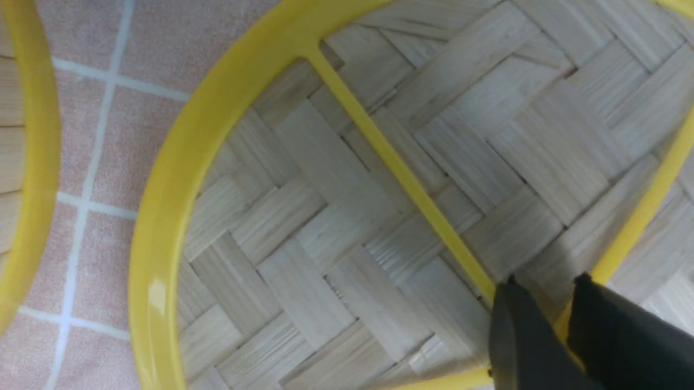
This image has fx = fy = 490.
Operator: Which one is less deep in the scene, the point at x=521, y=369 or the point at x=6, y=41?
1: the point at x=521, y=369
2: the point at x=6, y=41
Robot: 1
Operator: Is the distance from the camera to the point at x=502, y=344 smaller than the distance from the camera to the point at x=4, y=69?
1: No
2: Yes
Robot: 2
Operator: Give me the direct distance from the point at x=521, y=369 to the point at x=6, y=41.
1: 30.8 centimeters
2: 43.3 centimeters
3: 21.9 centimeters
4: 15.5 centimeters
Robot: 4
